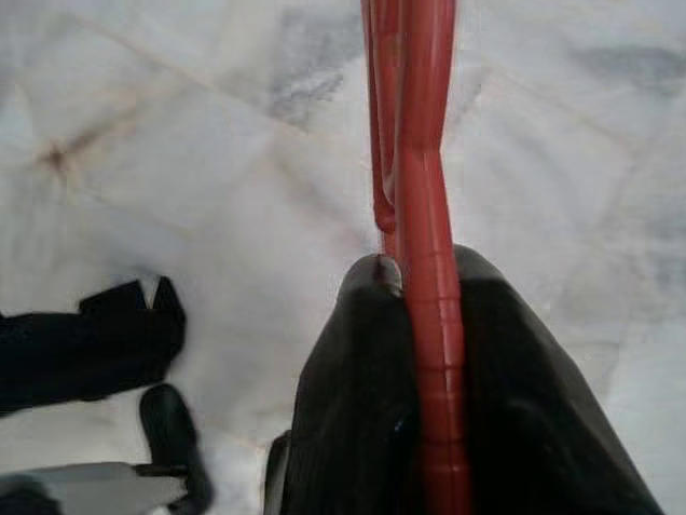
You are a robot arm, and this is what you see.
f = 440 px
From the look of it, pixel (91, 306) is 25.6 inches from the camera.
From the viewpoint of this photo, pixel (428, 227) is 2.5 inches away.
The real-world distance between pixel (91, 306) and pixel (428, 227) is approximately 27.9 inches.
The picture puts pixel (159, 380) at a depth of 25.1 inches.
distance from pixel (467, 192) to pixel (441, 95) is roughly 24.9 inches
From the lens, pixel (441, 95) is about 2.5 inches away.
